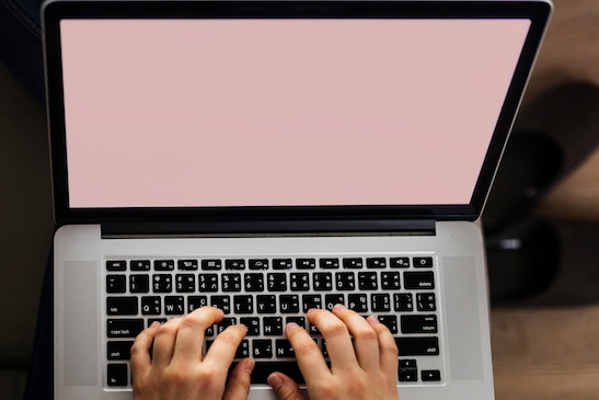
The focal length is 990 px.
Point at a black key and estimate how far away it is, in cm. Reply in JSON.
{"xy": [276, 366], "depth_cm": 81.1}
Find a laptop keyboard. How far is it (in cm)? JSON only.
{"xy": [278, 304], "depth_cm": 81.8}
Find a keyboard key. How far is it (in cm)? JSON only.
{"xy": [417, 345], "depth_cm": 82.2}
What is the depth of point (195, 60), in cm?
73.2
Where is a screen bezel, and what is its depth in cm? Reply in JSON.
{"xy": [279, 10], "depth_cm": 69.4}
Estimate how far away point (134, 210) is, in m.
0.82
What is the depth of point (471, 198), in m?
0.82
